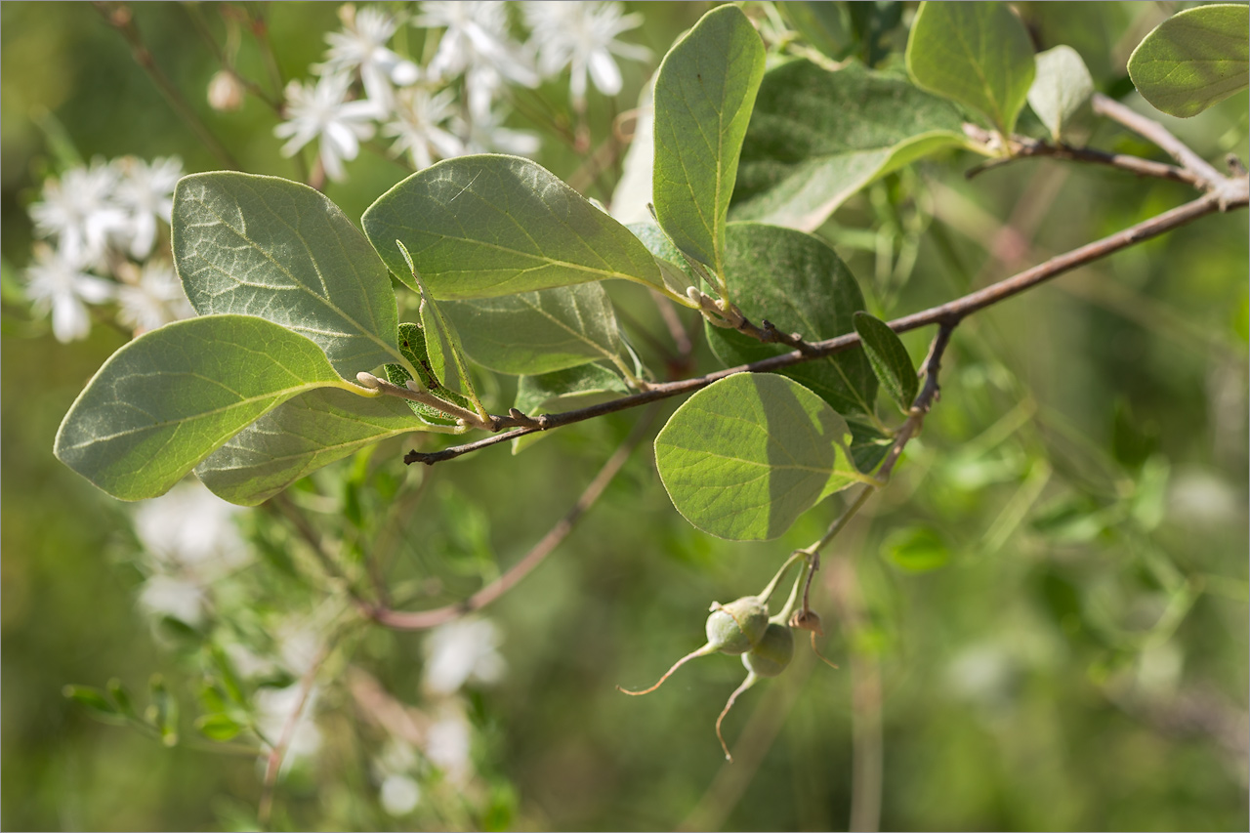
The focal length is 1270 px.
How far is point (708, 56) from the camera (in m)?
0.181
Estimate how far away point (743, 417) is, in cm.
18.6
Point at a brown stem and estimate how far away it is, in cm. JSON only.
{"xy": [897, 324], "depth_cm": 21.3}
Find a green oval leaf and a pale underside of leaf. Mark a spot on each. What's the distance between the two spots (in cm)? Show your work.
Green oval leaf: at (501, 230), depth ≈ 18.1 cm
Pale underside of leaf: at (285, 264), depth ≈ 18.3 cm
Difference in the image plane ≈ 3.2 cm
Depth difference = 18.3 − 18.1 = 0.2 cm
Straight-line distance = √(difference in the image plane² + depth difference²) = √(3.2² + 0.2²) = 3.2 cm
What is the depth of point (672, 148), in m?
0.183
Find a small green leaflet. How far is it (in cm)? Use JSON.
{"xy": [184, 397], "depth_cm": 17.3}
